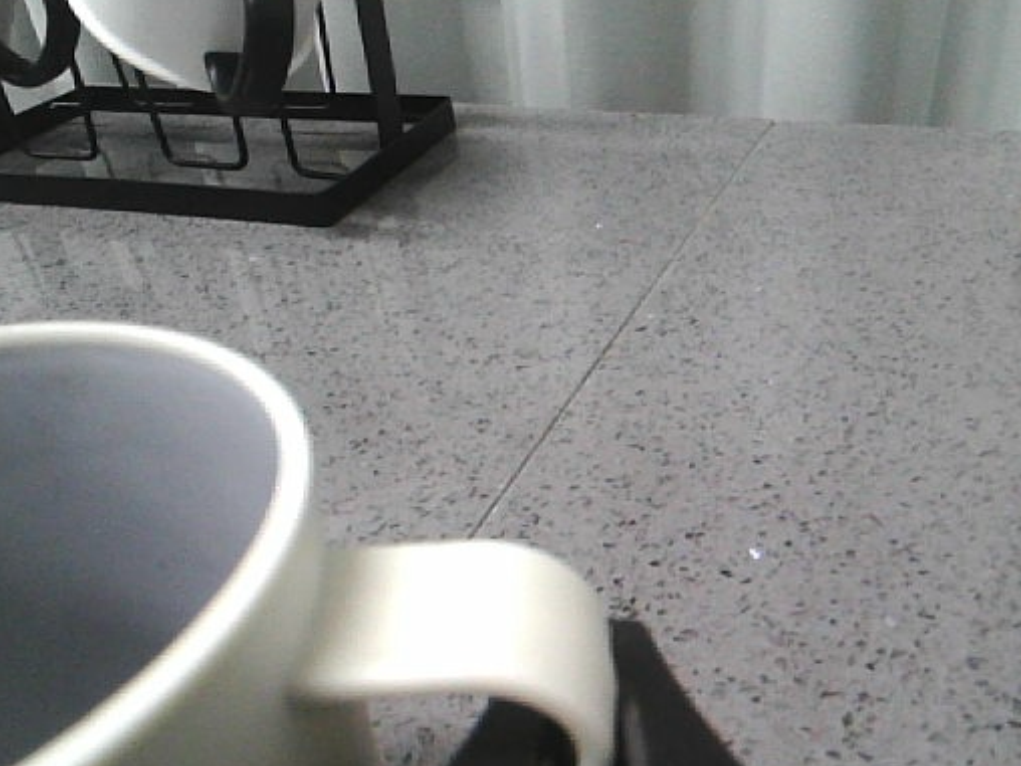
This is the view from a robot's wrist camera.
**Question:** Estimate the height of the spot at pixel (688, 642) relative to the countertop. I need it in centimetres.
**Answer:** 0.0 centimetres

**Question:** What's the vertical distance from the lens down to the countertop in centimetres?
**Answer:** 14.8 centimetres

